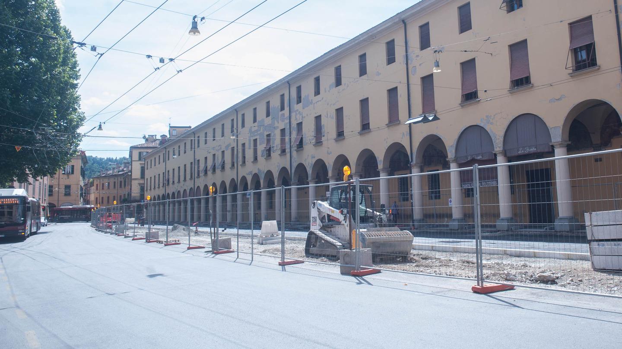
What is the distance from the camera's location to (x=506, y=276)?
8.23m

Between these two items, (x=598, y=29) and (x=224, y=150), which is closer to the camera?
(x=598, y=29)

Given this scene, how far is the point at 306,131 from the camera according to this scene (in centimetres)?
3378

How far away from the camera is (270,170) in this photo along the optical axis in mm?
38375

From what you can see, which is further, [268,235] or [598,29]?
[268,235]

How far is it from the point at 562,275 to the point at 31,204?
33816 millimetres

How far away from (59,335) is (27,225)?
27798 millimetres

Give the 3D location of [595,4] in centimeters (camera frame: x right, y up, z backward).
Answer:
(1109, 661, -1683)

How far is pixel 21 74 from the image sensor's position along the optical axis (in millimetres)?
29578

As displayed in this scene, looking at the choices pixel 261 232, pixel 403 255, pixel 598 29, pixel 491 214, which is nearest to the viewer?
pixel 491 214

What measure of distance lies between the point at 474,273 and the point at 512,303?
9.99ft

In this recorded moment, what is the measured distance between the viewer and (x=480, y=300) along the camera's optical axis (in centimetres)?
664

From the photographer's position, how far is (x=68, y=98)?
33.0 metres

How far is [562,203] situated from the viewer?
6250mm

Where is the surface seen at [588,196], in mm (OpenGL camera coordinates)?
(4248, -344, -6629)

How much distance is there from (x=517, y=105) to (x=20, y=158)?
32926mm

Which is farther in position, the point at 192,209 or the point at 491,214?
the point at 192,209

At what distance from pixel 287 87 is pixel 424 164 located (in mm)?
15143

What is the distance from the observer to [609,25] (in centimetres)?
1636

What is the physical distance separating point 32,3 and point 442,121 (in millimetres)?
28440

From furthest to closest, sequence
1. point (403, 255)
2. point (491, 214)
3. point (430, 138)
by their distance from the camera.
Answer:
point (430, 138)
point (403, 255)
point (491, 214)

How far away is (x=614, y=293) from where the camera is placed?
21.9ft

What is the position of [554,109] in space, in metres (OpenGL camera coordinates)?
(10.29, 2.73, -18.25)
